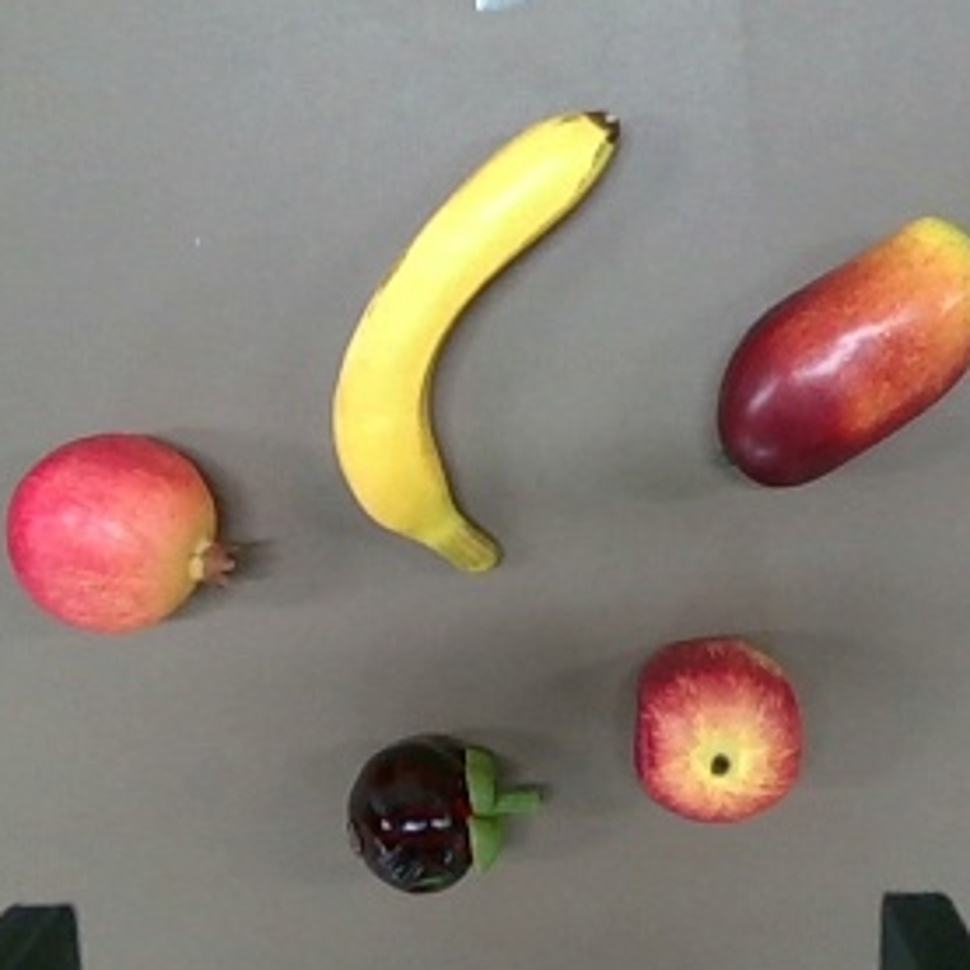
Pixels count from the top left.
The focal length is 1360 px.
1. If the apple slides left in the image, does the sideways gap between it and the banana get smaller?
yes
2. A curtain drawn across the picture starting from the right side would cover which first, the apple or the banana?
the apple
